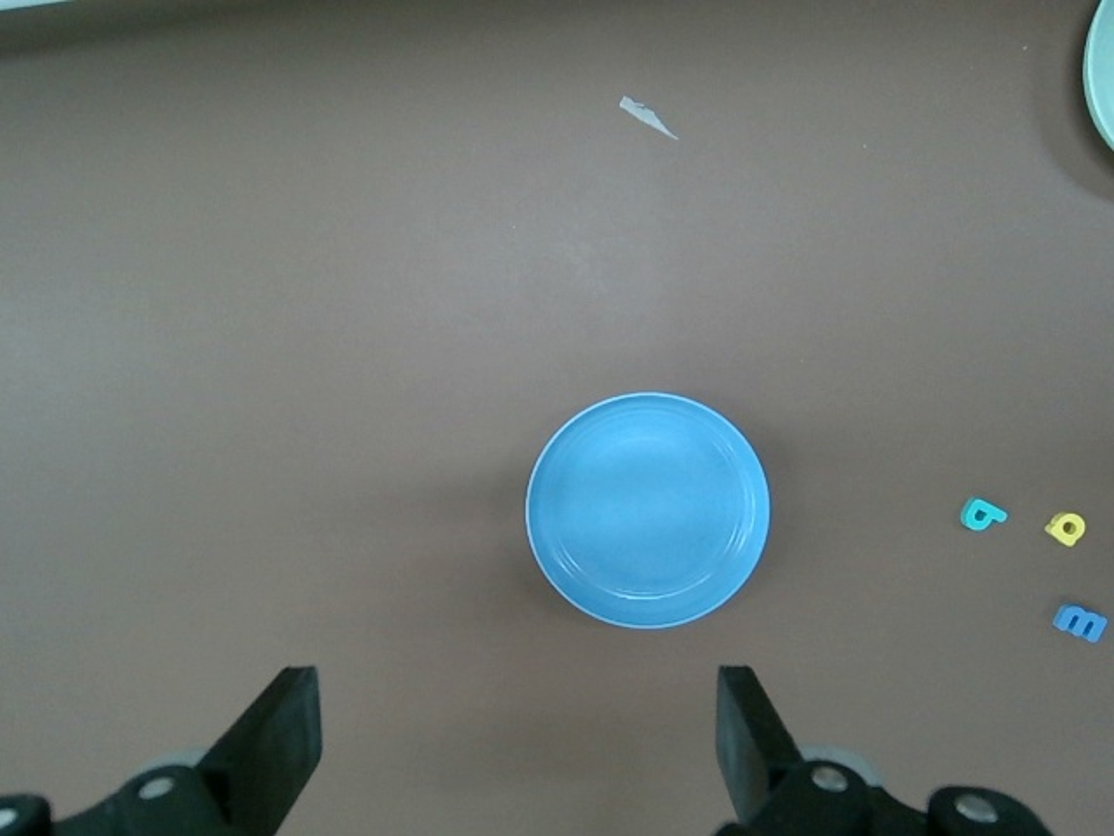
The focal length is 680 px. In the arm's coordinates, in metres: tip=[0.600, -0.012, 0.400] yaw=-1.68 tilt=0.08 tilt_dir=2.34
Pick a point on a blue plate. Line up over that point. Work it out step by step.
Blue plate: pixel (650, 507)
Where the gripper would land: (574, 430)
Error right in the picture ~ 0.062 m
Error up in the picture ~ -0.068 m
Picture right, in the arm's axes = (cos(yaw), sin(yaw)) = (cos(-1.68), sin(-1.68)) = (-0.109, -0.994)
Picture up, in the arm's axes = (-sin(yaw), cos(yaw)) = (0.994, -0.109)
Move = error right * picture right + error up * picture up = 0.062 * (-0.109, -0.994) + (-0.068) * (0.994, -0.109) = (-0.074, -0.054) m
Goal = tip + move = (0.600, -0.012) + (-0.074, -0.054) = (0.526, -0.066) m
Distance to move = sqrt((-0.074)**2 + (-0.054)**2) = 0.092 m
Lined up before the move (within 0.02 m)? 0.092 >= 0.02, so no
